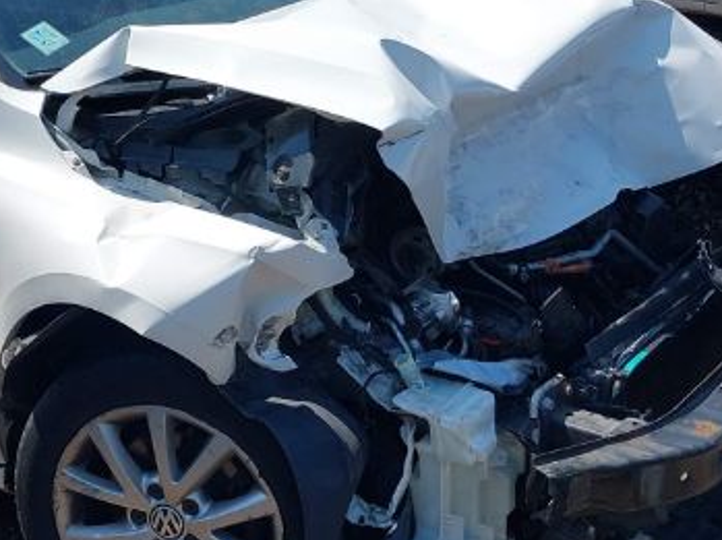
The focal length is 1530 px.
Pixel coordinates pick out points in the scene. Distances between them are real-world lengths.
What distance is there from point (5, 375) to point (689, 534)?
1591 mm

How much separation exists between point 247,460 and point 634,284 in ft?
3.46

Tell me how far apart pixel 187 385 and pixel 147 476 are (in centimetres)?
28

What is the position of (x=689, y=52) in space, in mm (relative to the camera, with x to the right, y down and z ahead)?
(816, -546, 3933)

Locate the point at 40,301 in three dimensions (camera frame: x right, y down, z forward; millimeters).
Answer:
(-676, 67, 3197)

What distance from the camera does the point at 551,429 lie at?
3.07 meters

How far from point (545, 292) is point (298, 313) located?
582mm

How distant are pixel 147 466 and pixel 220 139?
0.72 meters

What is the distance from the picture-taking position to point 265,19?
3561 millimetres

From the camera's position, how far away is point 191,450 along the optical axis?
3.19m

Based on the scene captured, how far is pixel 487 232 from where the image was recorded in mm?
3219

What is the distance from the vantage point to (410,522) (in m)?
3.09

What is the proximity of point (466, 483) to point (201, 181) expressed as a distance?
0.85m

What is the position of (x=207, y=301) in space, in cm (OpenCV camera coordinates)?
(-29, 6, 294)

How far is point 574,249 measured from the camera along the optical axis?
355cm

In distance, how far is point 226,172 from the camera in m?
3.30

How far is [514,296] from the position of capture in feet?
11.0

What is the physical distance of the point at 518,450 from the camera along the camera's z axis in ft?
9.97
